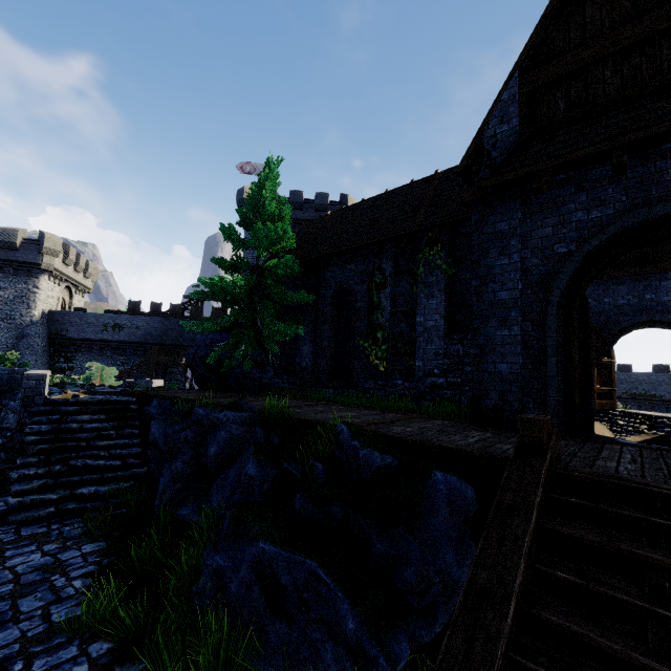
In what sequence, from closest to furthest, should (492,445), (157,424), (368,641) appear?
(368,641)
(492,445)
(157,424)

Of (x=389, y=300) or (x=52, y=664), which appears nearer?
(x=52, y=664)

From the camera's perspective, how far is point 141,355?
33.1m

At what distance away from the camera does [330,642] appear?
295cm

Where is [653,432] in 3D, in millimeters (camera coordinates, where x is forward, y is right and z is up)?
(12719, 12063, -3677)

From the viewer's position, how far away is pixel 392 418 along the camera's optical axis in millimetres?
7156

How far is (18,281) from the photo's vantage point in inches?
1180

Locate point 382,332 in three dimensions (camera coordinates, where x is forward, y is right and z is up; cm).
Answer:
(1212, 169, 9)

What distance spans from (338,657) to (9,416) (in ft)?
30.0

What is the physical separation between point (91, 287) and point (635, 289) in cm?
4952

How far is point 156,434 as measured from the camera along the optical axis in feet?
23.3

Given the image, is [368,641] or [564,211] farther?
[564,211]

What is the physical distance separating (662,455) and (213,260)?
1348 centimetres

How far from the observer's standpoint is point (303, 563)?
3273mm

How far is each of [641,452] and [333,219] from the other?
14.3m

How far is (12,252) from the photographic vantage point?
29641 millimetres

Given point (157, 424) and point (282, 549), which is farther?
point (157, 424)

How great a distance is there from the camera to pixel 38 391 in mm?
8289

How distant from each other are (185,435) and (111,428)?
10.8ft

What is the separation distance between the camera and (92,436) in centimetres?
810

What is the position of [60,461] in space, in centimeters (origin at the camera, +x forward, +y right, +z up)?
(727, -597, -274)

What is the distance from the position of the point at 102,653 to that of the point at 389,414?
20.2 feet

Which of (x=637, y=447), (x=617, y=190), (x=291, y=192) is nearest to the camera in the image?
(x=637, y=447)
